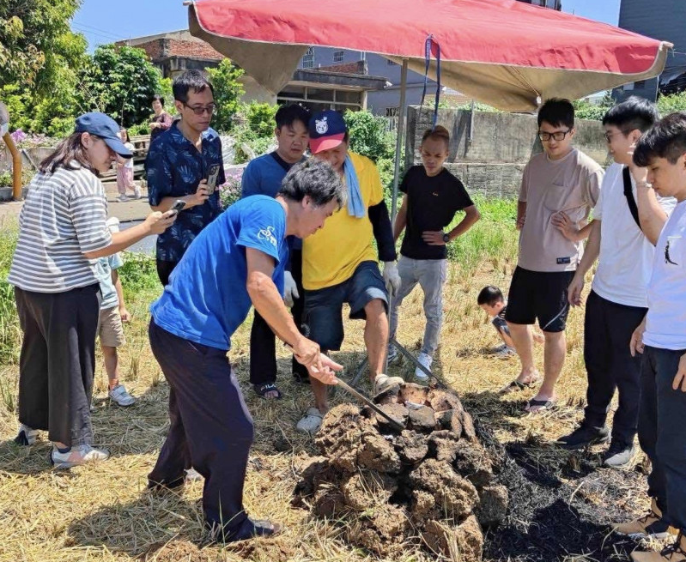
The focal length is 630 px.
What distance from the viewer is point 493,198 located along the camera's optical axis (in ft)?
36.9

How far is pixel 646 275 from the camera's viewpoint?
129 inches

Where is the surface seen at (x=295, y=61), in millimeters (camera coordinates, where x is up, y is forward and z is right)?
(1511, 4330, -324)

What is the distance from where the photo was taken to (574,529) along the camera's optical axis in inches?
115

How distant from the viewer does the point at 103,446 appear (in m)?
3.59

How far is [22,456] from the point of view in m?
3.46

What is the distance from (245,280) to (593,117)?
19.2 metres

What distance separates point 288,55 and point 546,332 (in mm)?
2506

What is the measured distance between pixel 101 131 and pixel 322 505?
6.90 feet

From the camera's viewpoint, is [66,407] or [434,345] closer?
[66,407]

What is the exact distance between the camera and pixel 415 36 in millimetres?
3289

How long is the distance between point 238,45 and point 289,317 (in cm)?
233

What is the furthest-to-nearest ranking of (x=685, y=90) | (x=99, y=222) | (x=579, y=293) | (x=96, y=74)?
(x=685, y=90) > (x=96, y=74) > (x=579, y=293) > (x=99, y=222)

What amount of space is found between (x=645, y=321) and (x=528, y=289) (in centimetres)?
143

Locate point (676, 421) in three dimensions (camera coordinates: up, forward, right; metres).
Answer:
(-0.54, 2.41, 1.27)

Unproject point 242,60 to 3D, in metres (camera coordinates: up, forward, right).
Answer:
(1.48, 4.24, -0.67)

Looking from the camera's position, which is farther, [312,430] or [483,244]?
[483,244]

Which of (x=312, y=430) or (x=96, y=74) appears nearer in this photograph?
(x=312, y=430)

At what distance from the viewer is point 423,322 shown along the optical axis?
6026 millimetres

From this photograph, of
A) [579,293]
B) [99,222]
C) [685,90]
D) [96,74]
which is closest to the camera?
[99,222]

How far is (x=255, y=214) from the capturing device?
7.85 ft

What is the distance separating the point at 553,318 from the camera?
401 centimetres

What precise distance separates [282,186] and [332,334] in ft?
4.95
